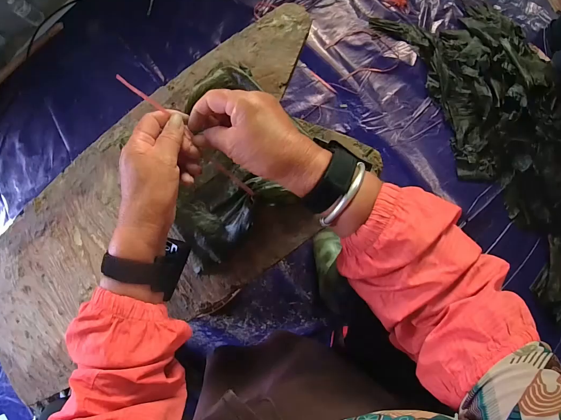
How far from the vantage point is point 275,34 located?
44.1cm

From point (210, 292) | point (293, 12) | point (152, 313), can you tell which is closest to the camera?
point (152, 313)

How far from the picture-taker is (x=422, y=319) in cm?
27.9

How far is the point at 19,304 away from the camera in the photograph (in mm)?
397

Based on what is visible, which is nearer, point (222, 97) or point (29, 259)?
point (222, 97)

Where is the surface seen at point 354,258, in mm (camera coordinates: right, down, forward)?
(70, 45, 299)

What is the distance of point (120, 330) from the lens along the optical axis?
0.245 metres

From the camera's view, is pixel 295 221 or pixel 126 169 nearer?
pixel 126 169

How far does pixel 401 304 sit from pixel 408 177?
0.588 meters

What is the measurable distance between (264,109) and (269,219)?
0.529 feet

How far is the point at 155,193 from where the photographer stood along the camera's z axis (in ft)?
0.892

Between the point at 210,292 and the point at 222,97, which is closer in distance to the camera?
the point at 222,97

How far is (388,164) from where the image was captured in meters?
0.795

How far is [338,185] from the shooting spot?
10.52 inches

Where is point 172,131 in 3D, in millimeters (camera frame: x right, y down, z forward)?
(-104, -78, 303)

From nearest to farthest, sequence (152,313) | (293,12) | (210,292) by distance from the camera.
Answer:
(152,313) → (210,292) → (293,12)

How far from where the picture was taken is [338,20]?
0.844m

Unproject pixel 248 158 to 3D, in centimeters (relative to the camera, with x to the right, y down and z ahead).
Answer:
(-2.7, -4.4, 27.8)

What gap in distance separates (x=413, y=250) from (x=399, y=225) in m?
0.024

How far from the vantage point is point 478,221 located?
77.0 centimetres

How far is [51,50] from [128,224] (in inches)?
44.28

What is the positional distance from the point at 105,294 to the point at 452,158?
33.15 inches

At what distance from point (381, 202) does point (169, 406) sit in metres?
0.280
